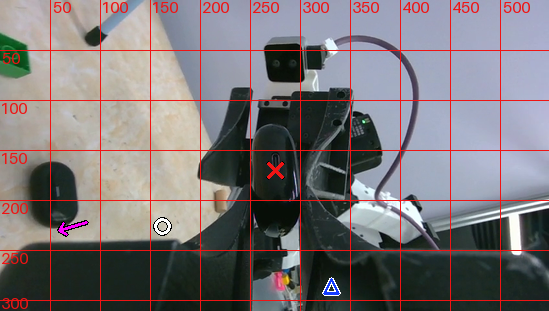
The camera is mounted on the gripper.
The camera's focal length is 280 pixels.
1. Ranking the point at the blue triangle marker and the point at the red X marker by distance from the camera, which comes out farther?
the point at the red X marker
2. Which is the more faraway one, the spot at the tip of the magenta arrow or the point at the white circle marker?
the point at the white circle marker
